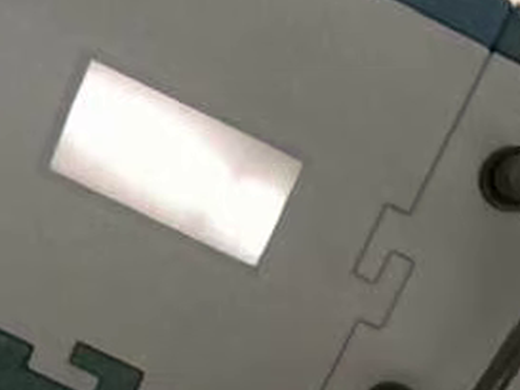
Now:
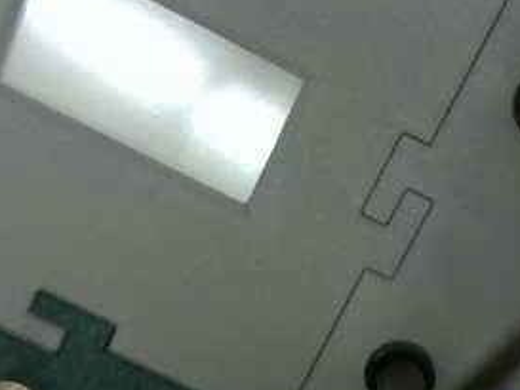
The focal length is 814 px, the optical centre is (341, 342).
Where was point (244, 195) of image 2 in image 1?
[254, 258]
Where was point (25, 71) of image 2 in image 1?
[71, 159]
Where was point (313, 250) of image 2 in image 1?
[313, 304]
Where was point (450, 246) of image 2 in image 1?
[430, 299]
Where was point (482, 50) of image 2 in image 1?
[451, 135]
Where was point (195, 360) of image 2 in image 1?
out of view
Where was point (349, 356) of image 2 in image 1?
out of view
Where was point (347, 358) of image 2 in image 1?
out of view
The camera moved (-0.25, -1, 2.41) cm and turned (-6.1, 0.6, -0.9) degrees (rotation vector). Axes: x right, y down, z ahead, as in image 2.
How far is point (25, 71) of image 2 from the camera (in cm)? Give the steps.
In image 1: (71, 159)
Lens distortion: small
Corrected for the turn = (71, 159) rotated by (6.1, -0.6, 0.9) degrees = (57, 60)
Shift in x = 57 - 25 = 32 px
Pixels from centre = 57 - 341 = -284 px
Depth = (focal length · move right - pixels from centre · move ahead) / shift = (814 · (-0.25) - (-284) · 2.41) / 32 = (-203.5 - (-684.44)) / 32 = 480.94 / 32 = 15.0 cm
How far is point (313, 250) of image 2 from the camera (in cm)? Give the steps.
In image 1: (313, 304)
Lens distortion: small
Corrected for the turn = (313, 304) rotated by (6.1, -0.6, 0.9) degrees = (305, 216)
Shift in y = 216 - 250 = -34 px
Pixels from centre = 216 - 342 = -126 px
Depth = (focal length · move down - pixels from centre · move ahead) / shift = (814 · (-1) - (-126) · 2.41) / (-34) = (-814 - (-303.66)) / (-34) = -510.34 / (-34) = 15.0 cm
